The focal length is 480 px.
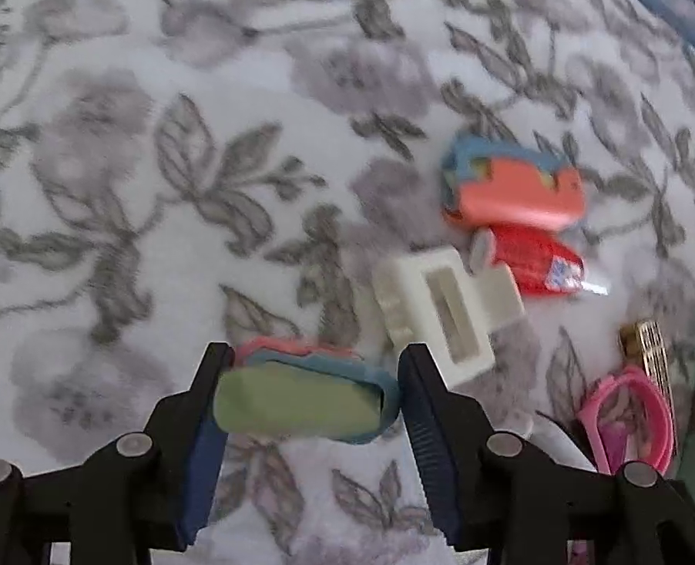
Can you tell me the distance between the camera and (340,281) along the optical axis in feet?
0.645

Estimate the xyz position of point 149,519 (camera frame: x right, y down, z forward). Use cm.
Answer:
(-2.9, 3.7, 6.1)

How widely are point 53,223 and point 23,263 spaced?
0.87 inches

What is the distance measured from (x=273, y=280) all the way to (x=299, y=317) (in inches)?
0.74

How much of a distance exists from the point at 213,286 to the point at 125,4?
166 millimetres

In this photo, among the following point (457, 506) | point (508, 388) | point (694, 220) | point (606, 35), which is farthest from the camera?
point (606, 35)

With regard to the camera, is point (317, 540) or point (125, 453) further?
point (317, 540)

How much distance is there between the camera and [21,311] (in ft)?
0.540

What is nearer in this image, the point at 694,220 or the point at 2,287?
the point at 2,287

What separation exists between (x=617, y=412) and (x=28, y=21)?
38.3cm

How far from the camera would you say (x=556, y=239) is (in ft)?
0.732

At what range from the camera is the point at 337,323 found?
19.3 centimetres

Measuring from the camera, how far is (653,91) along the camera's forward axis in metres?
0.270

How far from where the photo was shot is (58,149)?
18.1 cm

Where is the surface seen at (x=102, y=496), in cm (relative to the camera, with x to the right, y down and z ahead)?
(-3.7, 3.4, 6.2)

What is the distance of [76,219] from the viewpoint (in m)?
0.178

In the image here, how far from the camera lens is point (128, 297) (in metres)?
0.177

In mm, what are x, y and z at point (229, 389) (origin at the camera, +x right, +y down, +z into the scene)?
(-22, 21, 87)

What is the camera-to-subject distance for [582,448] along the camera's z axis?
0.635ft

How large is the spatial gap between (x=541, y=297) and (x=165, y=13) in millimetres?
241

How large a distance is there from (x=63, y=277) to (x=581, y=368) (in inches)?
9.47

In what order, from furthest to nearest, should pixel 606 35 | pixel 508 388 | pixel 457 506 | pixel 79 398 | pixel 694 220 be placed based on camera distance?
pixel 606 35, pixel 694 220, pixel 508 388, pixel 79 398, pixel 457 506
